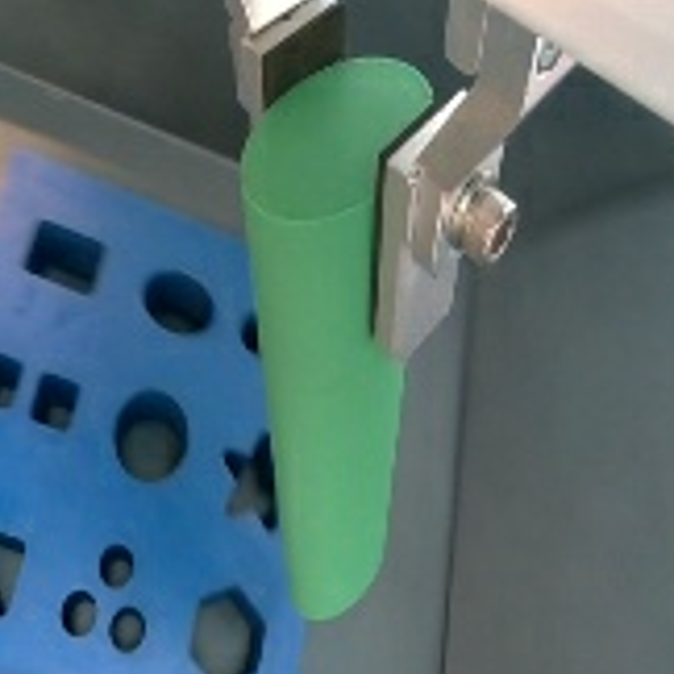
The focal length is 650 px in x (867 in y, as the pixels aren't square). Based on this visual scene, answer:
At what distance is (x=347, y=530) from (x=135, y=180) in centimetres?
34.4

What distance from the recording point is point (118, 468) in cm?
36.5

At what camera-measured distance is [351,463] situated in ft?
0.564

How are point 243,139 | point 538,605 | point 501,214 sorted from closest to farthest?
1. point 501,214
2. point 538,605
3. point 243,139

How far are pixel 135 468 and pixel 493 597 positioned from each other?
9.62 inches

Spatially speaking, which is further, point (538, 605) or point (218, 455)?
point (538, 605)

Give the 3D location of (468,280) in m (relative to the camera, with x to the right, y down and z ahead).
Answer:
(0.107, -0.034, 0.536)

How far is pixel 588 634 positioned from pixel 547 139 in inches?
9.88

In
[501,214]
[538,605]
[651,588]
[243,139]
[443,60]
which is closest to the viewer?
[501,214]

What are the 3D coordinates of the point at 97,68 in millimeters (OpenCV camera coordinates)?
(-171, -144, 466)

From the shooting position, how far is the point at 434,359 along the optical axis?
50.5 cm

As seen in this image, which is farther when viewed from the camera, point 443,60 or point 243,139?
point 243,139

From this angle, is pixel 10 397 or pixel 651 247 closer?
pixel 10 397

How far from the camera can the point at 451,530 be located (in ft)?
1.535

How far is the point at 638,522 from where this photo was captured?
0.398 meters

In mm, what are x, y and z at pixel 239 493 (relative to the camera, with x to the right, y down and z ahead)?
(-64, 77, 422)

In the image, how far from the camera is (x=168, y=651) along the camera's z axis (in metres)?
0.344

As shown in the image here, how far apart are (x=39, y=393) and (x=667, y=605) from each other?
376 mm

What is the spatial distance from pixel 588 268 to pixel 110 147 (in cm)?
35.6

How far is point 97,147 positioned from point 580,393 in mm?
367

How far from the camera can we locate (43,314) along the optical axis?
1.240ft

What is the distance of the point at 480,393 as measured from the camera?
1.619 ft

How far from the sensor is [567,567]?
41.1 cm
